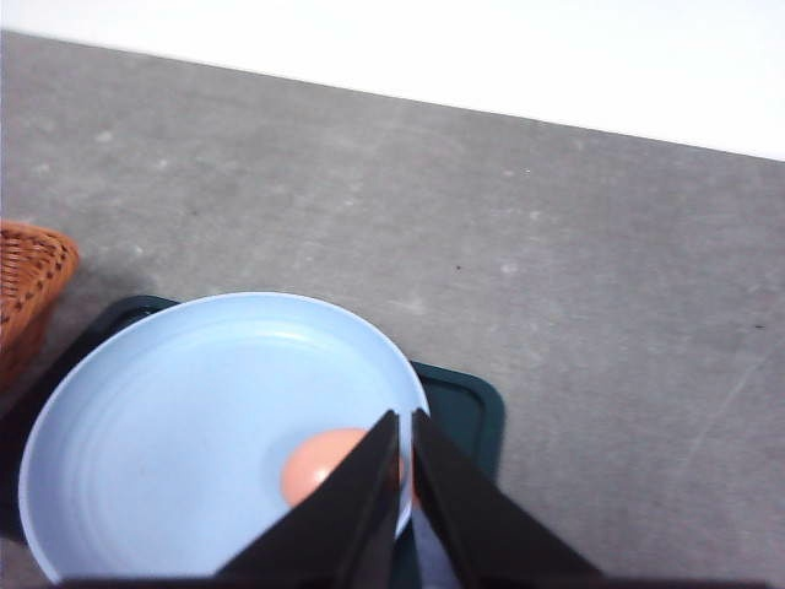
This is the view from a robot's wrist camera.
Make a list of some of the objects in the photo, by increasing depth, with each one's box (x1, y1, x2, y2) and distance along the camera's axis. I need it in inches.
- orange round object: [281, 428, 367, 507], 10.2 in
- light blue plate: [20, 293, 427, 582], 11.7 in
- brown wicker basket: [0, 221, 78, 391], 13.2 in
- black tray: [0, 296, 504, 588], 13.2 in

